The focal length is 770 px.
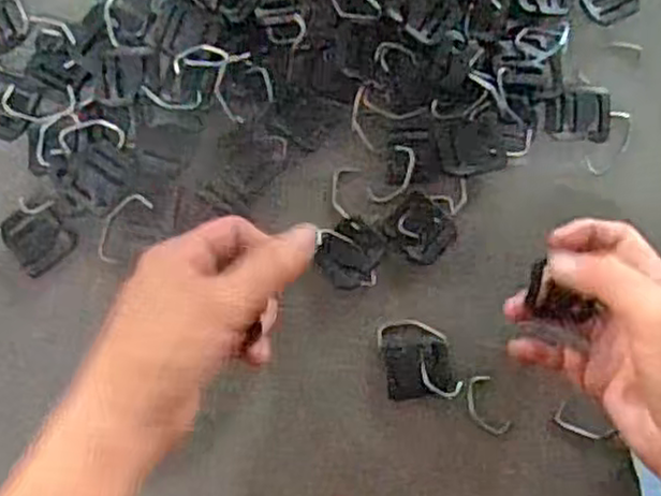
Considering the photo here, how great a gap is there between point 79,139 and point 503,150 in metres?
0.231

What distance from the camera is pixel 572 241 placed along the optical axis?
36.3 centimetres

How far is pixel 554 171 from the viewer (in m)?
0.418

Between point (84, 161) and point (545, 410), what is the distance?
0.280m

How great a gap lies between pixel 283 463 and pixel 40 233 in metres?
0.180

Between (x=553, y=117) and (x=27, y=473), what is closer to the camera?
(x=27, y=473)

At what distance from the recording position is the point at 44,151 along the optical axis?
0.423 m

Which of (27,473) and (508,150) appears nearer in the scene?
(27,473)

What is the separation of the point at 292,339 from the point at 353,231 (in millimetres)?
66

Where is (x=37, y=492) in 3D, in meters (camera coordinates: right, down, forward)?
(-0.102, 0.085, 0.270)

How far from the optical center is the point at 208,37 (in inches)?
16.52

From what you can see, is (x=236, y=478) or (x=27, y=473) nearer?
(x=27, y=473)

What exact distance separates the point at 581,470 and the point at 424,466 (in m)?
0.081

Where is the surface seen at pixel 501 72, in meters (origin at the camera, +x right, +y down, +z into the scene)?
(0.092, -0.094, 0.412)

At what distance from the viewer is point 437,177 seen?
16.38 inches

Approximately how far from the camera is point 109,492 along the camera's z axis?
283mm

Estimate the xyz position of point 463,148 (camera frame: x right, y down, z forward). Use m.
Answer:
(0.072, -0.054, 0.417)

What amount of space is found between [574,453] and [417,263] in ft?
0.422

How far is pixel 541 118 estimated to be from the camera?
1.374 feet

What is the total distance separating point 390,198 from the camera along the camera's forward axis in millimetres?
415

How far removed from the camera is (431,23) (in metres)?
0.414
